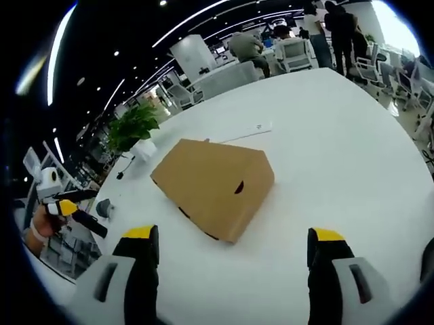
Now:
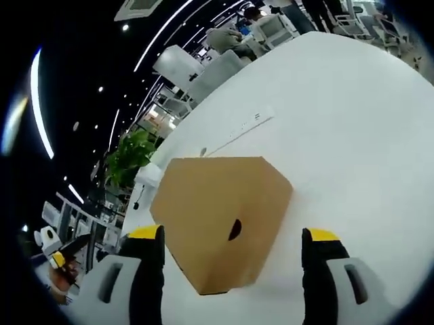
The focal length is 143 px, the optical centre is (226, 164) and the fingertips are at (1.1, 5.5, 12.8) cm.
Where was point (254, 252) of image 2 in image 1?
[242, 215]
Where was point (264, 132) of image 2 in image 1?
[263, 139]
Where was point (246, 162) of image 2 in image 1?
[250, 152]
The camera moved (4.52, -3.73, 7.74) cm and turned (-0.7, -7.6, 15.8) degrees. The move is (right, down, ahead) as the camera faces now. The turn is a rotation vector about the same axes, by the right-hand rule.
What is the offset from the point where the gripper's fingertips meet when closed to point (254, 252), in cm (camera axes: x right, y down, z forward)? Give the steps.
Match in image 1: (242, 215)
Lens distortion: too large to triangulate
Depth: about 13.6 cm
Right of the camera: about 3.1 cm
Down from the camera: about 9.8 cm
From the fingertips = (right, down, depth) - fingertips = (3.1, 9.8, 13.6) - (1.1, 5.5, 12.8) = (2.0, 4.3, 0.8) cm
Would the fingertips close on that exact spot? no
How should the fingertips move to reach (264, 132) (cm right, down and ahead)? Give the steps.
Match in image 1: (263, 139)
Lens distortion: too large to triangulate
Depth: about 30.2 cm
Right of the camera: about 8.4 cm
Down from the camera: about -7.1 cm
From the fingertips = (right, down, depth) - fingertips = (8.4, -7.1, 30.2) - (1.1, 5.5, 12.8) = (7.3, -12.6, 17.4) cm
Would the fingertips close on that exact spot? no
